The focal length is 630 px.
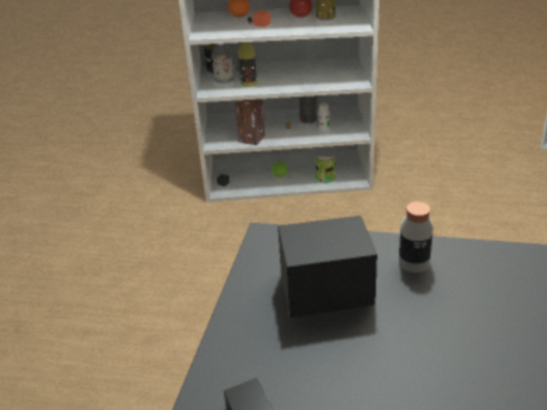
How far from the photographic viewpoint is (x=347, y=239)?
780mm

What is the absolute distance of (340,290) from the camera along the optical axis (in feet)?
2.550

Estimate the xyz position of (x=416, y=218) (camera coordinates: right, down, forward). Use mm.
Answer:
(184, 18, 804)

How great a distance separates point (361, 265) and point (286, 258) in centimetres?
9.1

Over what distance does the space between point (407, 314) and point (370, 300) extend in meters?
0.050

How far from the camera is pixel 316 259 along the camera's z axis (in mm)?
753

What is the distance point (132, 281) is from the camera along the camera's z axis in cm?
200.8

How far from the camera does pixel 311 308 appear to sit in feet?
2.584

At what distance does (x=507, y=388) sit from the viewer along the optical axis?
2.229 feet

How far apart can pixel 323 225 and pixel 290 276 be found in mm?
89

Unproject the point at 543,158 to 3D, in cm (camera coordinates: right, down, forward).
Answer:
(109.2, -18.4, 246.0)

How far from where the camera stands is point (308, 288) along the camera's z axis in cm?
76.9

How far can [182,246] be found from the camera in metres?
2.136
